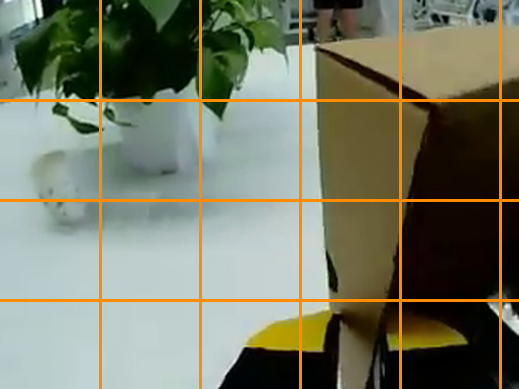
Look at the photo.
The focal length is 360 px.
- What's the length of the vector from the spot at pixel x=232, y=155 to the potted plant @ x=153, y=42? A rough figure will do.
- 21 centimeters.
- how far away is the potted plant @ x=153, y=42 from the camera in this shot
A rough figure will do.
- 35 centimeters.
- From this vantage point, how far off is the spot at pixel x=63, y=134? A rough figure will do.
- 69 centimeters.
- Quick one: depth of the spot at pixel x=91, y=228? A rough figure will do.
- 43 centimeters.
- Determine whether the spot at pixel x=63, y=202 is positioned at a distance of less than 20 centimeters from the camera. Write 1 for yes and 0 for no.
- 0
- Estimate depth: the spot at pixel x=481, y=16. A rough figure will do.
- 250 centimeters.
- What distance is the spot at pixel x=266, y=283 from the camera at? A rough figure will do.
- 33 centimeters.
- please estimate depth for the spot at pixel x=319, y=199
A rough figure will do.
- 41 centimeters.
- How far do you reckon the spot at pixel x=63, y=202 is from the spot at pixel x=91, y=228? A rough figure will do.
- 5 centimeters.
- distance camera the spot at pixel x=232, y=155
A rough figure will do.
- 51 centimeters.
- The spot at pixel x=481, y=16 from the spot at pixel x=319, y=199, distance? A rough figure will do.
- 329 centimeters.
